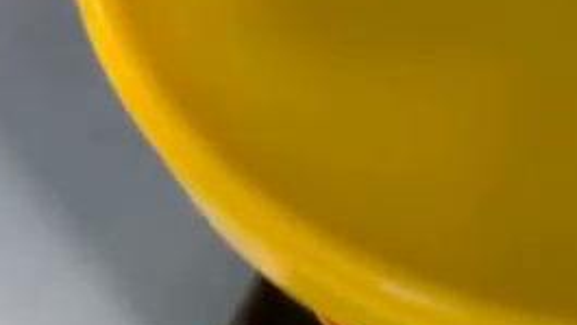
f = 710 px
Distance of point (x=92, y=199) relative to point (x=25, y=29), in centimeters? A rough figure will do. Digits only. 10
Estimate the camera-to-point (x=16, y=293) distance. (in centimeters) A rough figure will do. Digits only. 30
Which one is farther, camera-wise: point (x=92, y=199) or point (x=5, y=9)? point (x=5, y=9)
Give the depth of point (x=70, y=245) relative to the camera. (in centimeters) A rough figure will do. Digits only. 31
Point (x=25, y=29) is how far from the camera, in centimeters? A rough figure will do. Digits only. 36
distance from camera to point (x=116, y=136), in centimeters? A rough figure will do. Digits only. 33
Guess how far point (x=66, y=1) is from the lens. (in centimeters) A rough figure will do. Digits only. 37
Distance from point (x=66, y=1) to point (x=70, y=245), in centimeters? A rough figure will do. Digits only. 13
